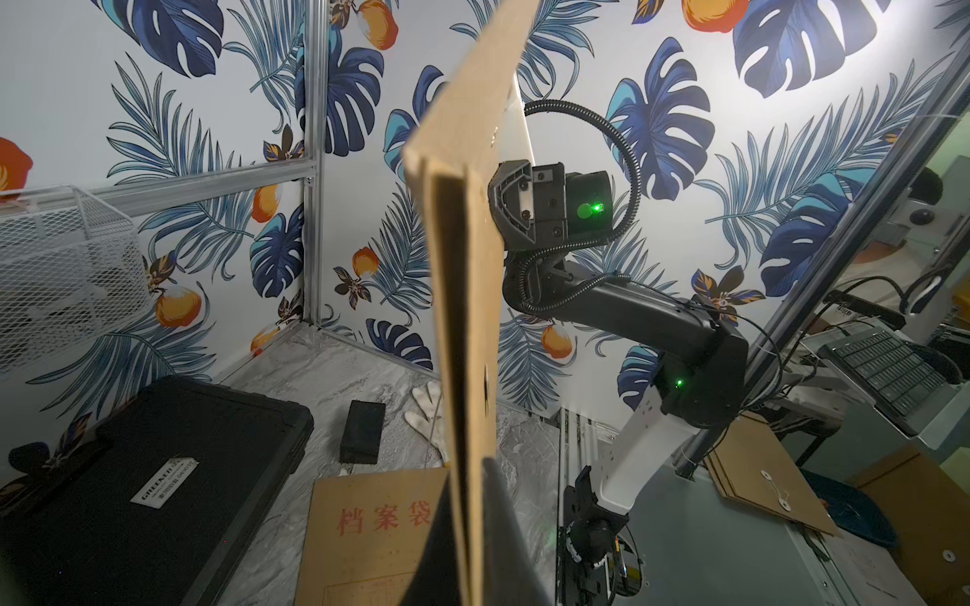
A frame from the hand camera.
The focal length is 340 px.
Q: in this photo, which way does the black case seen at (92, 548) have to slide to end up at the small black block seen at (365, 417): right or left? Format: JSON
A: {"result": "right"}
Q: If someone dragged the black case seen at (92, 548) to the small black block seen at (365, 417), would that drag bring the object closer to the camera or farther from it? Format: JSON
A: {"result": "farther"}
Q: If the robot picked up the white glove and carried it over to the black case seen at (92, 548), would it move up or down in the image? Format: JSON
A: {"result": "down"}
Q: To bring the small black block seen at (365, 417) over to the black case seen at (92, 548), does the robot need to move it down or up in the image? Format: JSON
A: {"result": "down"}
